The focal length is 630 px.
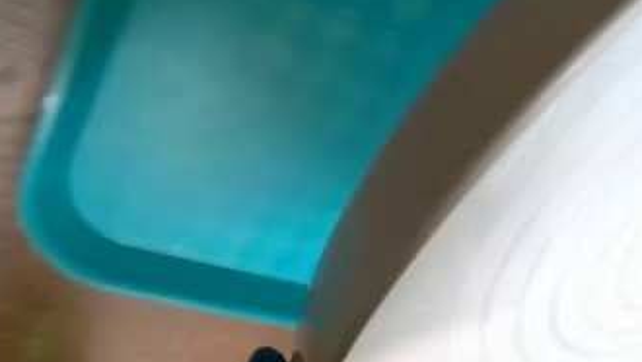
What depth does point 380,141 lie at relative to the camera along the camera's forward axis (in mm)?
246

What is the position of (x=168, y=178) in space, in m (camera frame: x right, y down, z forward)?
(-0.058, -0.001, 0.239)

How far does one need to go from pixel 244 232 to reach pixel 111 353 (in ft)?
0.337

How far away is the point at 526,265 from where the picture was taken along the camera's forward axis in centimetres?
10.3

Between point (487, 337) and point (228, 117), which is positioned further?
point (228, 117)

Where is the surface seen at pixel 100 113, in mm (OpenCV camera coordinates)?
(-77, -23, 215)

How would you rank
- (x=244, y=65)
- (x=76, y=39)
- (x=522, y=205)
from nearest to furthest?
(x=522, y=205)
(x=76, y=39)
(x=244, y=65)

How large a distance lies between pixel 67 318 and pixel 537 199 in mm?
250

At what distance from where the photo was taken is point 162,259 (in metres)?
0.263

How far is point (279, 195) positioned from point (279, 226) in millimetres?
18

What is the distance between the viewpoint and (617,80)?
0.081 m

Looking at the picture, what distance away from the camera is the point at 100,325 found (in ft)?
0.961

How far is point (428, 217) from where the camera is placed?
2.46 inches

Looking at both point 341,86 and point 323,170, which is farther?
point 323,170

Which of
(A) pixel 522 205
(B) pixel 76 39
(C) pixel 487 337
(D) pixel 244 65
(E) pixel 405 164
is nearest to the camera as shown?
(E) pixel 405 164

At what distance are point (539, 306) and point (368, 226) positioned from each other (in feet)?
0.182

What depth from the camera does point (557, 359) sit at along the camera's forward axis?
0.424 feet

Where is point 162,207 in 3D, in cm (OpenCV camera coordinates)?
(-6.3, 1.0, 24.8)

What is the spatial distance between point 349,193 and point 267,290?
60mm

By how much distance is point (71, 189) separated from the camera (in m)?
0.233

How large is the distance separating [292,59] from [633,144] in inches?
5.49

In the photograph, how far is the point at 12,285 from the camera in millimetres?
265

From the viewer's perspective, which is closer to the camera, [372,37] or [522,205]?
[522,205]
